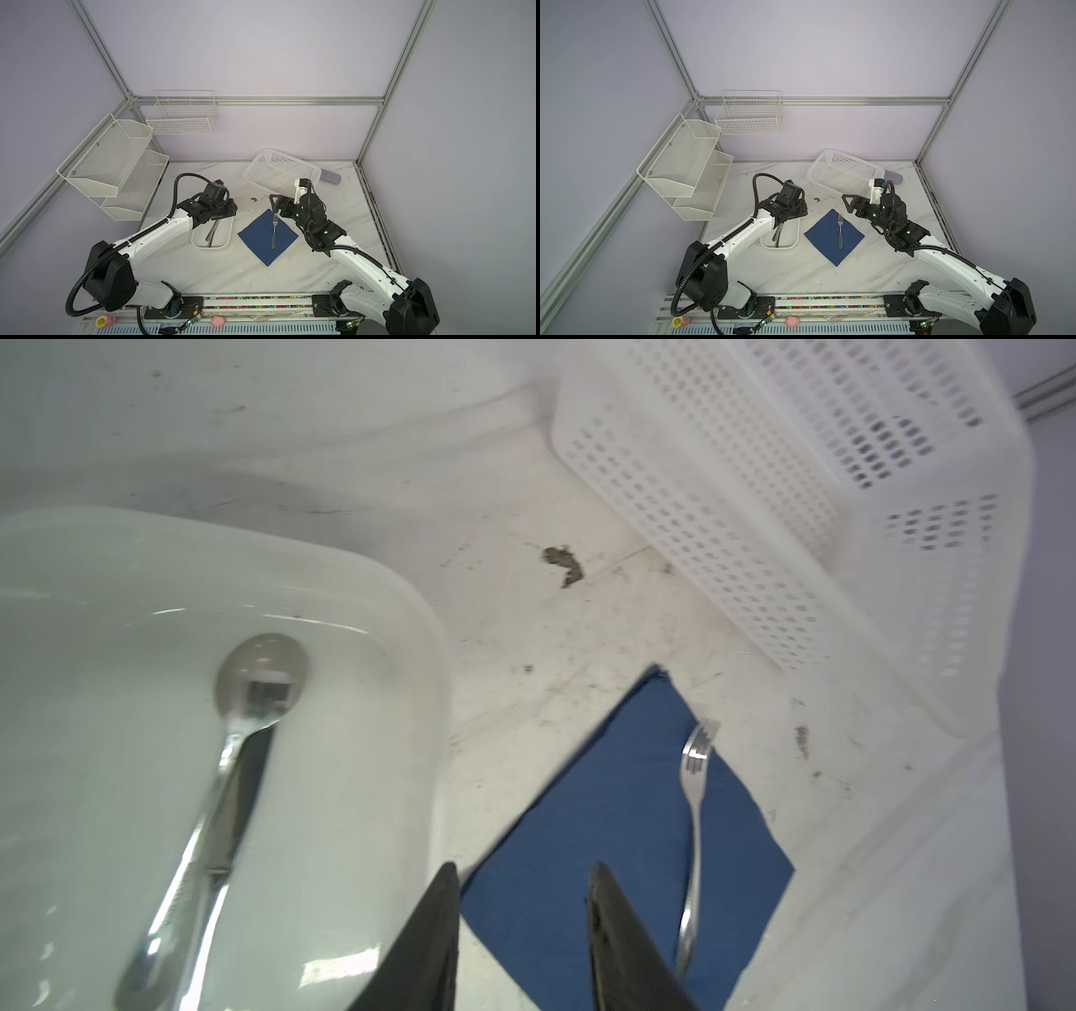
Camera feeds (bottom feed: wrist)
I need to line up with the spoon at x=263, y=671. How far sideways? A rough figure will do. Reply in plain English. I need to move sideways to line up with the spoon at x=263, y=671, and the move is 13 centimetres to the left.
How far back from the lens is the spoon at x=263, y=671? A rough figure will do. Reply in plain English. The depth of the spoon at x=263, y=671 is 19 centimetres.
